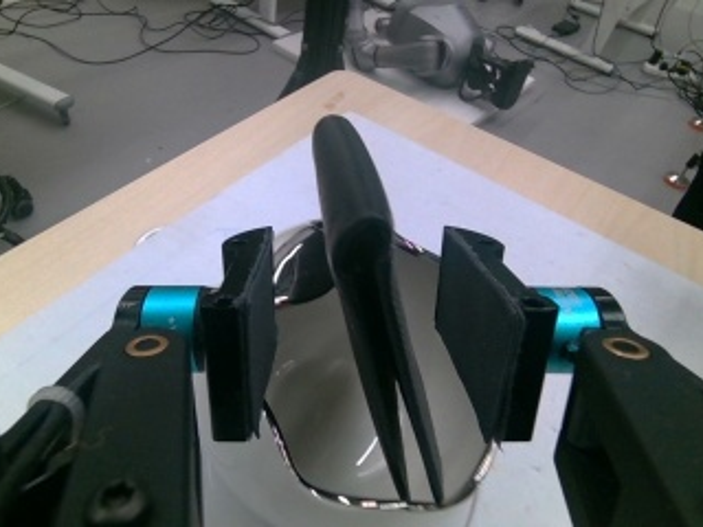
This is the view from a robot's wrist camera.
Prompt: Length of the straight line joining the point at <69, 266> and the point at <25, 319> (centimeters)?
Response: 4.8 cm.

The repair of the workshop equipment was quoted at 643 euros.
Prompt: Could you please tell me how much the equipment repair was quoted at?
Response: 643 euros

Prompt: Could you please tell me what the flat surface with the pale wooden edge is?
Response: A table

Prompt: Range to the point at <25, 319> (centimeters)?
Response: 28.0 cm.

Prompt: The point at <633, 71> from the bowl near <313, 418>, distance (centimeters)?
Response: 269.3 cm.

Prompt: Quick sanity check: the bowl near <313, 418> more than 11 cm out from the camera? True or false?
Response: True.

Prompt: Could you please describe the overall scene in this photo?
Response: A black two-jawed gripper with bright teal parts is positioned around a long, dark, forked object that stands up in front of a shiny-rimmed, rounded container. The container sits on a white sheet covering a light wooden table. Behind the table, cables and some grey equipment lie on a grey floor.

